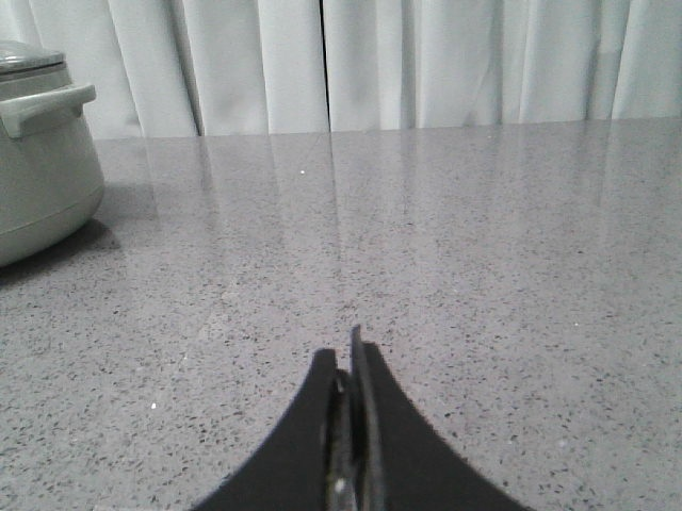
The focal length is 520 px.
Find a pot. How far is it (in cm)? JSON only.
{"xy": [50, 172], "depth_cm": 38.6}
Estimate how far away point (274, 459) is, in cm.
7.3
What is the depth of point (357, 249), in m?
0.39
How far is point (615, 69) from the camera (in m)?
0.70
